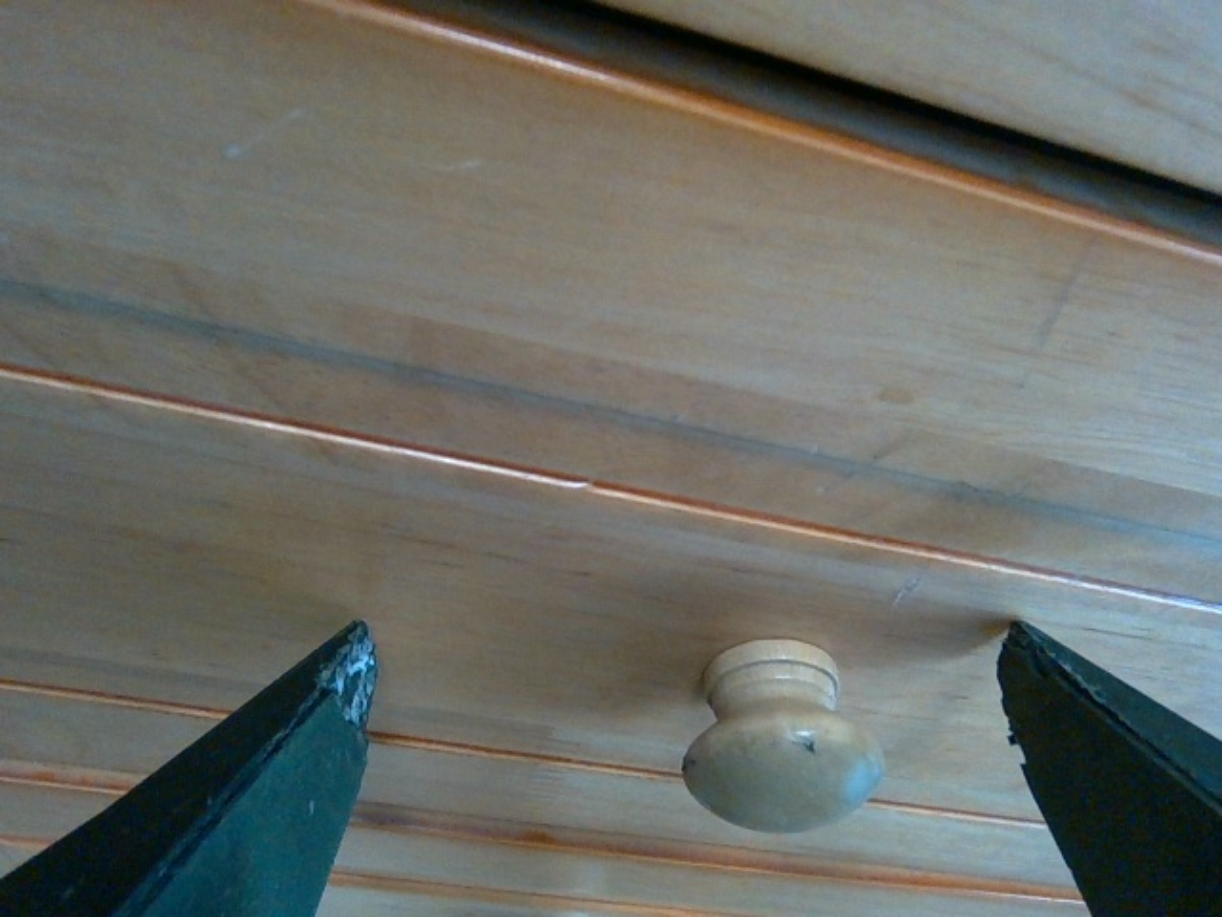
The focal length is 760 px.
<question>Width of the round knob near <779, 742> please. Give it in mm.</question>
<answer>22 millimeters.</answer>
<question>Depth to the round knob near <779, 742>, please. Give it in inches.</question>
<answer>3.5 inches.</answer>
